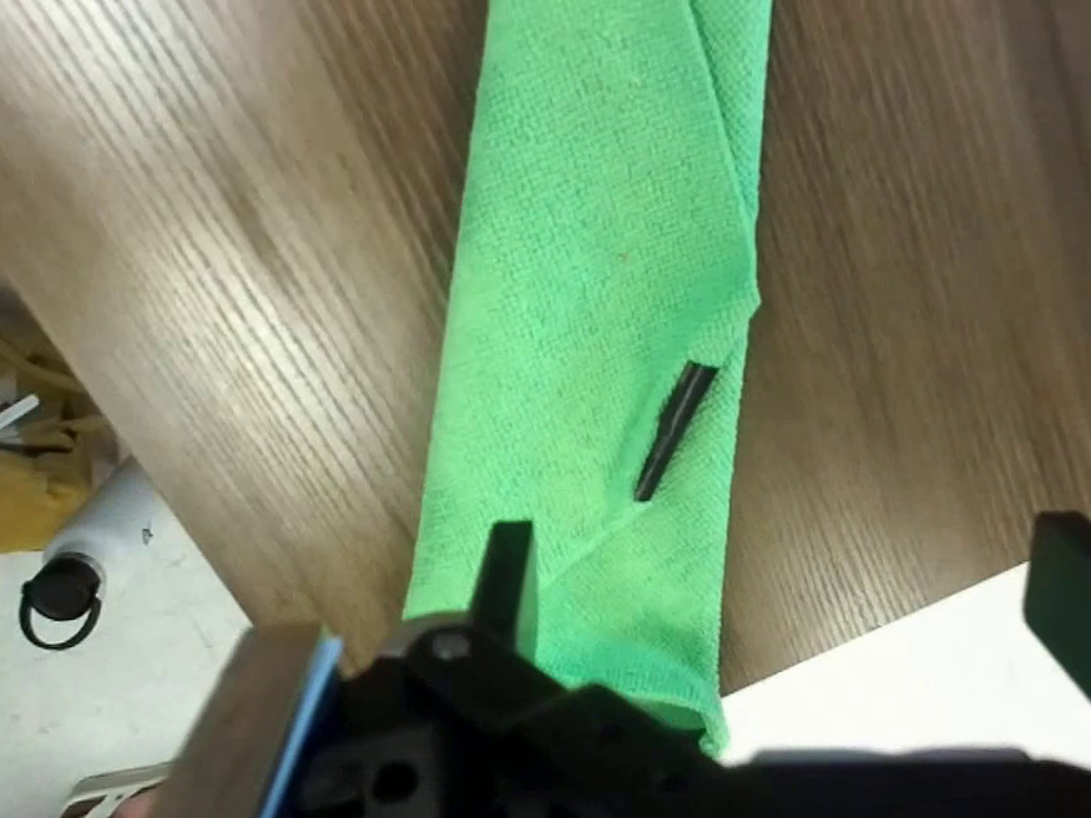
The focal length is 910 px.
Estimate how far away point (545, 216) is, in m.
0.261
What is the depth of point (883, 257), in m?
0.283
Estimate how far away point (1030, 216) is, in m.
0.285
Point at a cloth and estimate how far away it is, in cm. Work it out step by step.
Pixel: (601, 288)
Opposite edges: (443, 352), (740, 375)
Size in pixels = √((740 - 443)² + (375 - 352)²) = 298 px
Actual size ≈ 9.1 cm
Depth = focal length × actual size / size in pixels = 910 × 9.1 / 298 = 27.8 cm
